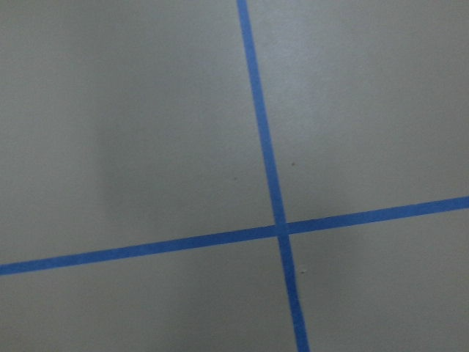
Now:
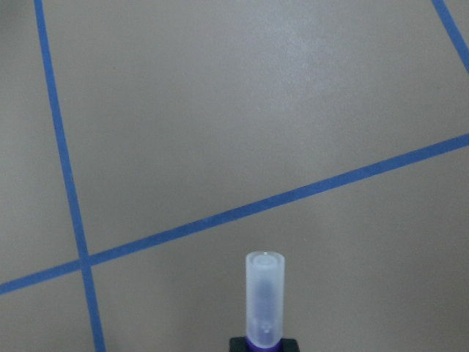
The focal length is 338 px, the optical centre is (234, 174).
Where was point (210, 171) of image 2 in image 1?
[11, 221]
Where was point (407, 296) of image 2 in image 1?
out of view
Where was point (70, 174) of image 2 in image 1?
out of view
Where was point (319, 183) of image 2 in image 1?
[106, 253]
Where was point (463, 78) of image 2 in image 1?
[261, 172]
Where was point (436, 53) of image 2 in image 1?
[244, 142]
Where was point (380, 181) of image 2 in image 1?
[160, 261]
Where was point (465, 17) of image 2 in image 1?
[280, 110]
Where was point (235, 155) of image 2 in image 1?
[37, 209]
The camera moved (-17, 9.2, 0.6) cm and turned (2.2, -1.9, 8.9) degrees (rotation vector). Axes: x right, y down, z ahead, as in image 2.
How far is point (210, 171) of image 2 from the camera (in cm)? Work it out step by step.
Match in image 1: (11, 221)
Lens distortion: small
With the camera's turn undone = (11, 221) rotated by (-2.2, 1.9, -8.9) degrees = (36, 266)
Shift in x = 36 - 210 = -174 px
Pixels from centre = 36 - 234 = -198 px
Depth = (focal length * move right - pixels from centre * move ahead) / shift = (338 * (-17) - (-198) * 0.6) / (-174) = (-5746 - (-118.8)) / (-174) = -5627.2 / (-174) = 32.3 cm
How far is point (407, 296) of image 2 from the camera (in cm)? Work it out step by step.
Match in image 1: out of view, so can't triangulate
Estimated depth: about 27.3 cm
